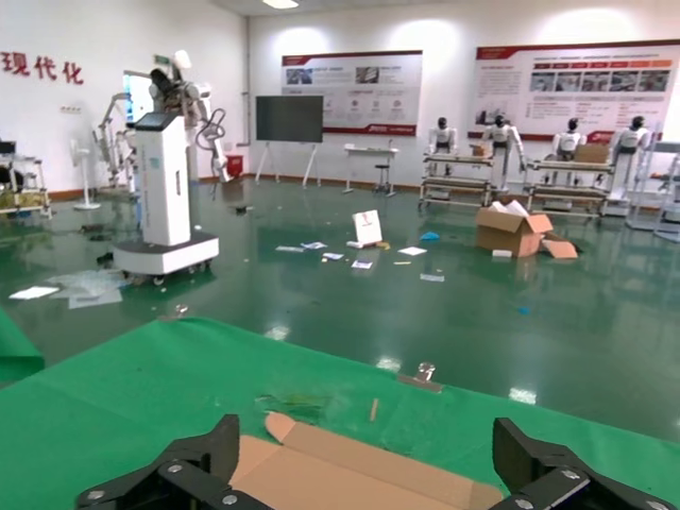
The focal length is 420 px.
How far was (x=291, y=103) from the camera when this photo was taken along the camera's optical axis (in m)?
7.61

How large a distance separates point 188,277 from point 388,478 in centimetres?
300.7

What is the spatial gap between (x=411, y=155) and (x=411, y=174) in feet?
1.10

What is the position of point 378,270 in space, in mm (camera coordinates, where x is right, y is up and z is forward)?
(321, -111, 3673)

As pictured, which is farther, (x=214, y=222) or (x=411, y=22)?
(x=411, y=22)

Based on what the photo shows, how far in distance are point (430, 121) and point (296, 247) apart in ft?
13.95

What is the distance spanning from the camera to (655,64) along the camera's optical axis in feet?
19.76

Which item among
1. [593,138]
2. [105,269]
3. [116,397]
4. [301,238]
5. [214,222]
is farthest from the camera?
[593,138]

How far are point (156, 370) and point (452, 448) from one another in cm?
48.2

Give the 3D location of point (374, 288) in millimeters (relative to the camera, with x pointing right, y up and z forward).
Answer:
(252, -241, 3271)

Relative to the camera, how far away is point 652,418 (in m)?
1.88

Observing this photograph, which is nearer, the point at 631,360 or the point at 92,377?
the point at 92,377

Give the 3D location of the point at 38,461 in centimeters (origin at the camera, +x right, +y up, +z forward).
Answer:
(-36.2, -24.4, 49.2)

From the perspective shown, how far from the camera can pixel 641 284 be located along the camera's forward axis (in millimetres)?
3653

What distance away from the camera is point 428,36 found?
691.2 cm

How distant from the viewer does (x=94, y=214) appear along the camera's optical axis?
4.98 meters

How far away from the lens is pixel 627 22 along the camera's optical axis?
19.777 ft

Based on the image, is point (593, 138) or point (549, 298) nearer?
point (549, 298)

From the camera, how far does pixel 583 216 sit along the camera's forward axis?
250.03 inches

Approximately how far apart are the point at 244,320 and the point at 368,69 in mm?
6031

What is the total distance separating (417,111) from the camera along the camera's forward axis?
718.2cm

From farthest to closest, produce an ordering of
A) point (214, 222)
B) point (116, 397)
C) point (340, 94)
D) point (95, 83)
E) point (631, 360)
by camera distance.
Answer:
point (340, 94) > point (95, 83) > point (214, 222) > point (631, 360) > point (116, 397)

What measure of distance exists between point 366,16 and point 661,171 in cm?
523.9
